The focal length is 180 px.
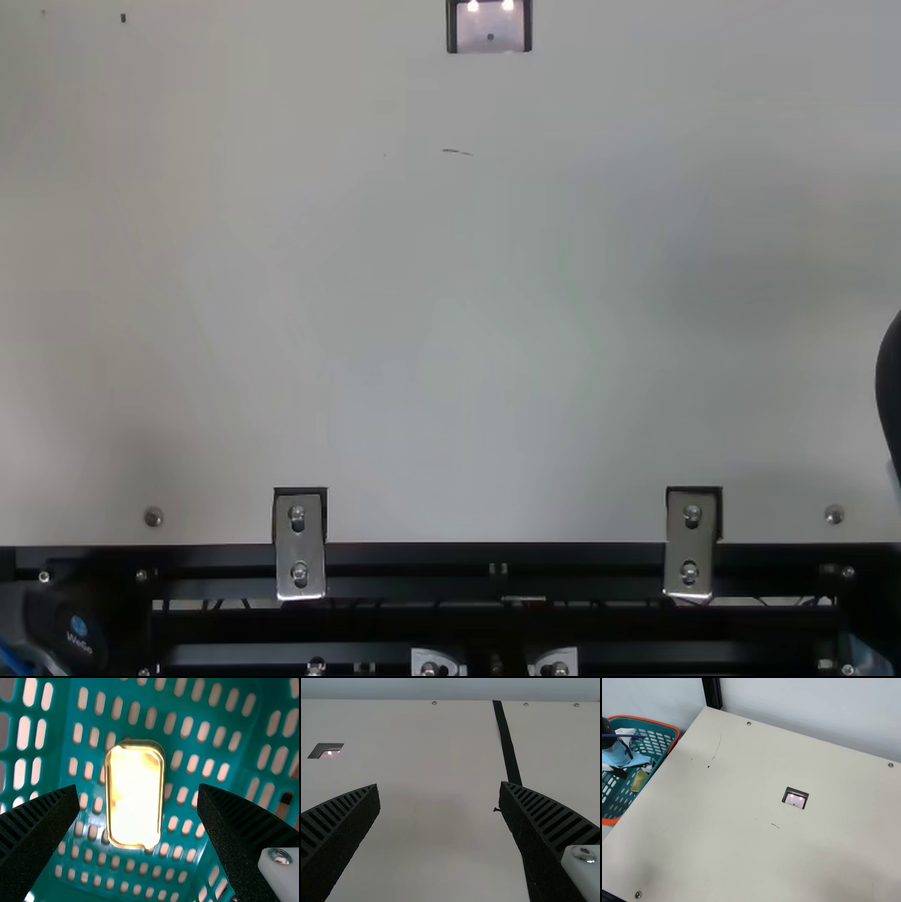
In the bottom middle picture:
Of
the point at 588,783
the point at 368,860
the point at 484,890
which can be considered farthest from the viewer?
the point at 588,783

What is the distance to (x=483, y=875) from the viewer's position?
246mm

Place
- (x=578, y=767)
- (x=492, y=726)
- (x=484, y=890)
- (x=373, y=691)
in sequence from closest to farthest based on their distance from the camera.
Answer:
(x=484, y=890), (x=578, y=767), (x=492, y=726), (x=373, y=691)

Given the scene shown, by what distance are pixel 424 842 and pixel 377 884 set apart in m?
0.082

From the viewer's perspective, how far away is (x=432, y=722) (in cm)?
46.1

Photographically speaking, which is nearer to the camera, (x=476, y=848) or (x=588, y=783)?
(x=476, y=848)

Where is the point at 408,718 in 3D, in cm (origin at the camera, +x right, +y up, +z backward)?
(-10.9, 18.3, -47.2)

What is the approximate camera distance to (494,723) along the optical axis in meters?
0.456

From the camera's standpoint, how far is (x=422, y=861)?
0.258 meters

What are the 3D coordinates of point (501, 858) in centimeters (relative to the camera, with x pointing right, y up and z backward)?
(7.2, -9.7, -25.9)

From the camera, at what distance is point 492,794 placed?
325 millimetres

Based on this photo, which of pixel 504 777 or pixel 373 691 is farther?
pixel 373 691

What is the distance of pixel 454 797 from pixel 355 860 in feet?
0.588

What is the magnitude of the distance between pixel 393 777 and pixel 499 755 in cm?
21.9

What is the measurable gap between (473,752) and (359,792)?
0.316 meters

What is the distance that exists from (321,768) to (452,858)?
319 millimetres

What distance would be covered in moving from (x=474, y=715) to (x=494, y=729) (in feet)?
0.248

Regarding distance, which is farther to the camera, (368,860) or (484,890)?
(368,860)

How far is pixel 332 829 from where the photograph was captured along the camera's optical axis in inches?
3.03

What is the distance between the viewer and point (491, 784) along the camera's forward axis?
0.339 metres

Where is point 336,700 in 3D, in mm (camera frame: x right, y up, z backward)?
(-338, 266, -537)

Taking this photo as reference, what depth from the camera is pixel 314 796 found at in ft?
1.074

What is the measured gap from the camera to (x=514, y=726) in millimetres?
447
